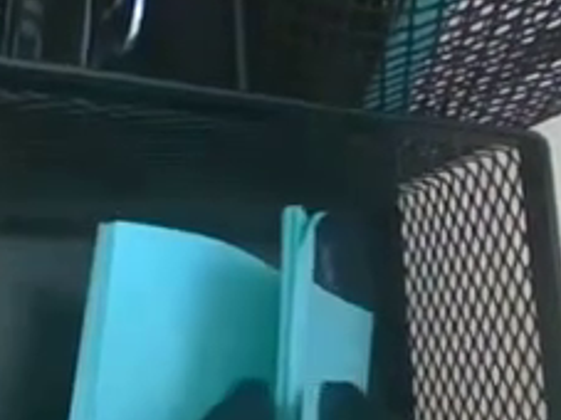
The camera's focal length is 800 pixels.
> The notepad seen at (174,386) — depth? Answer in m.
0.107 m
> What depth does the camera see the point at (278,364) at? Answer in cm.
10.6 cm
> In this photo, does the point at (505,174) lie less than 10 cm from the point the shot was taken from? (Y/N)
N
